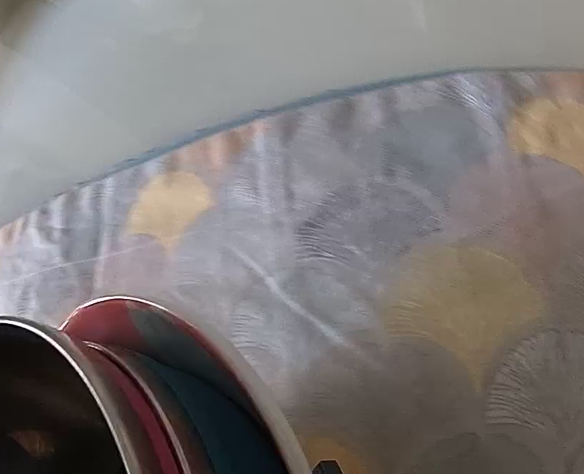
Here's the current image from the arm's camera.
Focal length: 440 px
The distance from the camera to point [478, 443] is 5.1 in.
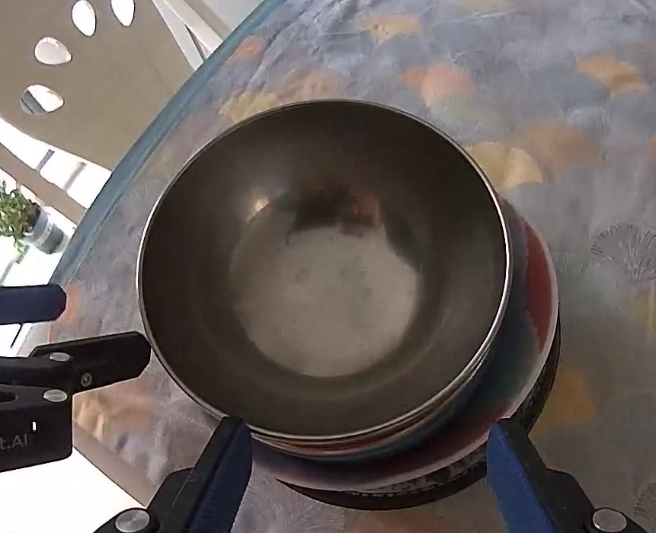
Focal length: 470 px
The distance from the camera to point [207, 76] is 15.8 in.
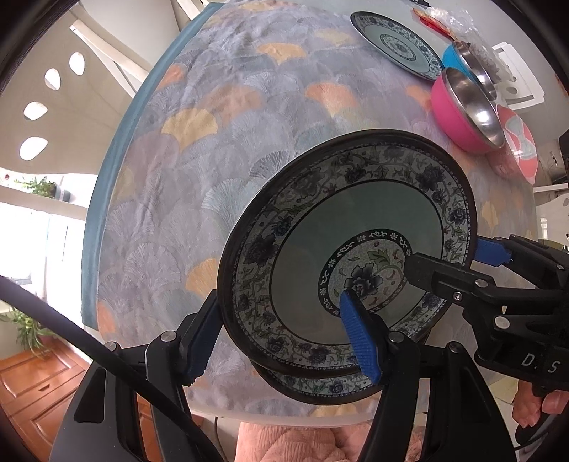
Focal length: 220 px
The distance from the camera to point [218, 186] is 6.3 in.
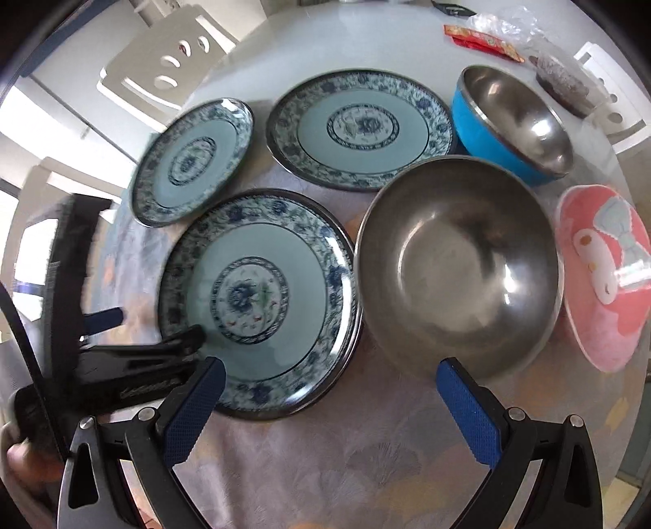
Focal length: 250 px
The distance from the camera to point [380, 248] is 5.5 in.
